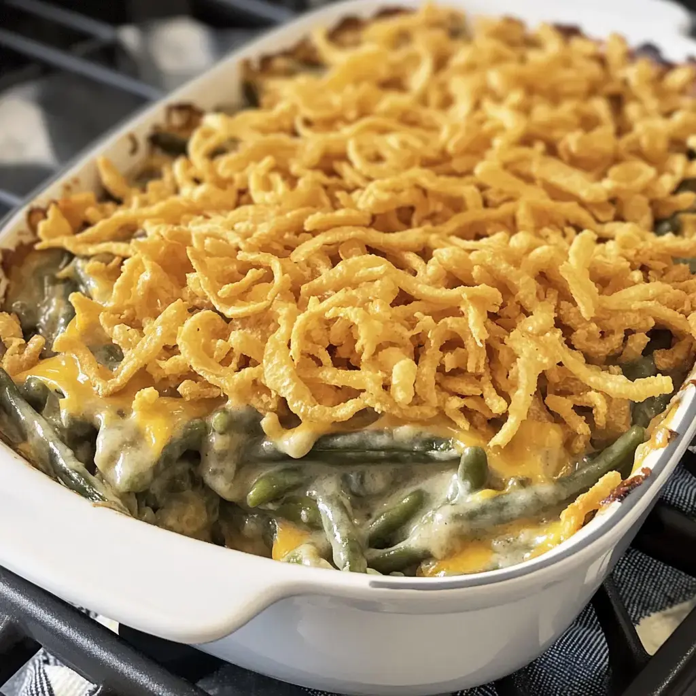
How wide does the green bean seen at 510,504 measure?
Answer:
9 mm
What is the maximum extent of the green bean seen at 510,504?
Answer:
95 mm
